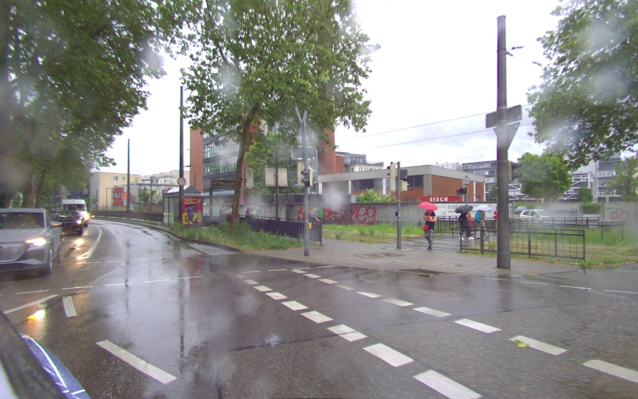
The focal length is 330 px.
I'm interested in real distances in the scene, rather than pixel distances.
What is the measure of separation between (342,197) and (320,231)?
15.5 meters

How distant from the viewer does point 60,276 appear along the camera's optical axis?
7.85 meters

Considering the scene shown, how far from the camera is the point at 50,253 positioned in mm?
8137

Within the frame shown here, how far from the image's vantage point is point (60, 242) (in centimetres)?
1034

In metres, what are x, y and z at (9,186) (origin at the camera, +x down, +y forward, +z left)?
(-0.60, 16.83, 15.46)

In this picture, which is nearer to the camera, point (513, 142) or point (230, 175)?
point (513, 142)

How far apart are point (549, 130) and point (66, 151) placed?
3644 centimetres

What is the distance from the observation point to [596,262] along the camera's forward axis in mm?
9615

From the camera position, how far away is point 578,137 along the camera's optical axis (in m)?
22.1

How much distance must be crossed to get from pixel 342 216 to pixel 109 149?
23.3 meters

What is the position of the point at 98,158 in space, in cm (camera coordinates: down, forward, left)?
(-368, 3121, 2028)

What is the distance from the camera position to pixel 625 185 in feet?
150

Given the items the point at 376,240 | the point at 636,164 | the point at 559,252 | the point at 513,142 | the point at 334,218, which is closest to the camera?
the point at 513,142

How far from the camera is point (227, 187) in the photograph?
22.4 meters

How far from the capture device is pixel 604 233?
53.2ft

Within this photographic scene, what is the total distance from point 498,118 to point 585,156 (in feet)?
60.5

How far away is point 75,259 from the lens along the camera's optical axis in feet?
35.7

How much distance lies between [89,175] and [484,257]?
34656mm

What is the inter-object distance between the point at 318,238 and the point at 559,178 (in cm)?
4789

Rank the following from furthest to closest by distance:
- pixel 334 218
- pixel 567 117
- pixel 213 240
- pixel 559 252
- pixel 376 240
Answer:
pixel 334 218 → pixel 567 117 → pixel 376 240 → pixel 213 240 → pixel 559 252

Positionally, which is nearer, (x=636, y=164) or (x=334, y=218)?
(x=334, y=218)

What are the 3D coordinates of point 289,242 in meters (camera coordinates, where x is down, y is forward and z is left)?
(1.79, 13.70, 1.00)

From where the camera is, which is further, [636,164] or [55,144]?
[636,164]
